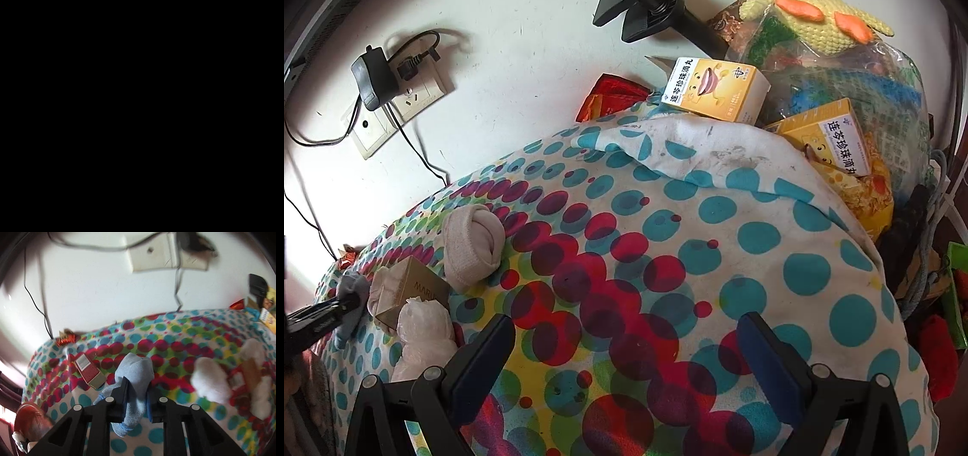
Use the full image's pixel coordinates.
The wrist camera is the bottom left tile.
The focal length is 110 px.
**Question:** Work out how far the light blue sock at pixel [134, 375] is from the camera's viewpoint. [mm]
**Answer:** 108 millimetres

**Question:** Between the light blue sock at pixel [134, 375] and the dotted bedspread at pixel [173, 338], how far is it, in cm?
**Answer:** 12.7 centimetres

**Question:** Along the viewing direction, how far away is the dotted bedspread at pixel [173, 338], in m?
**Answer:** 0.199 metres

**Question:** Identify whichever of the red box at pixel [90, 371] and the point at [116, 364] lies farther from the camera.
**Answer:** the point at [116, 364]

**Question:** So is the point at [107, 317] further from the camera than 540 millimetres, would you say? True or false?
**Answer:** false

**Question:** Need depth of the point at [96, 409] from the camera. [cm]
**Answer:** 6.5 centimetres

